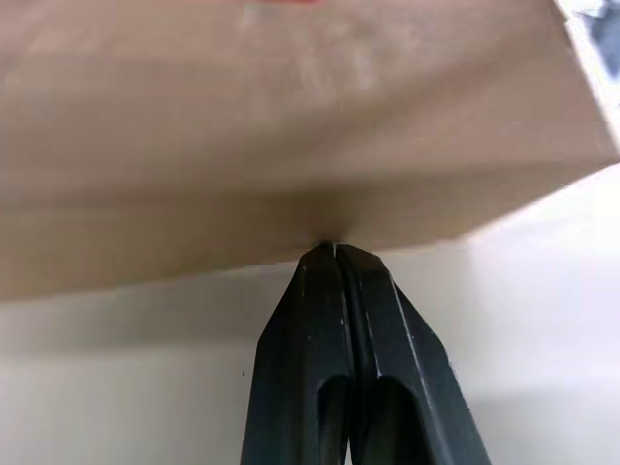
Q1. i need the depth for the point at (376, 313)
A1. 6.6 centimetres

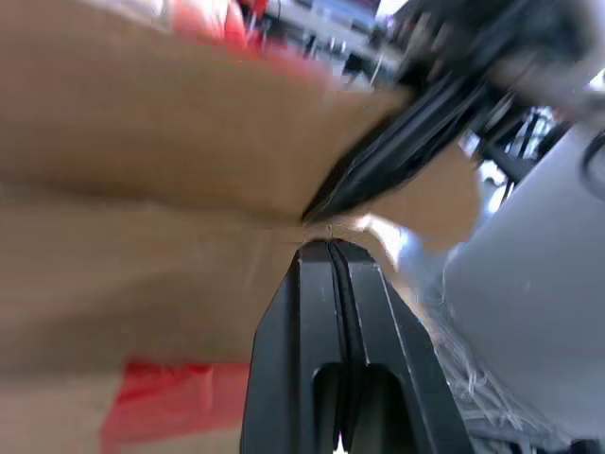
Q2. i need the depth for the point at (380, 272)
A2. 7.4 centimetres

